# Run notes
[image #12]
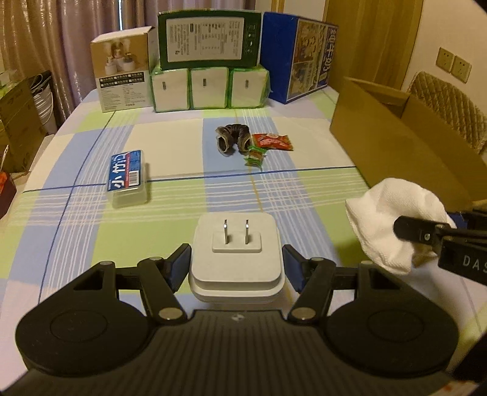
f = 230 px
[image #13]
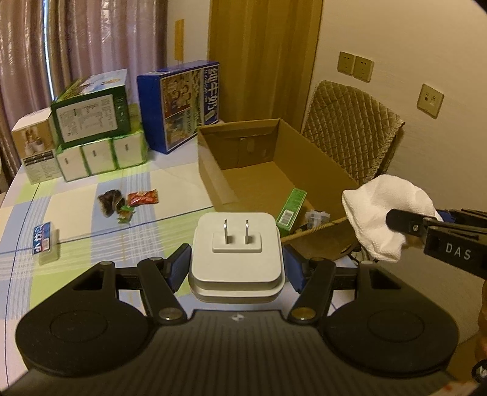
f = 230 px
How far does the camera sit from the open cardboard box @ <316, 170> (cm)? 45.8 centimeters
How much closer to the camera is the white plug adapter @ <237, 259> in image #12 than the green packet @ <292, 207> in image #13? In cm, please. 27.9 centimeters
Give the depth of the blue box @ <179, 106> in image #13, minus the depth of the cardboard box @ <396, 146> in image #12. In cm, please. 32.9 centimeters
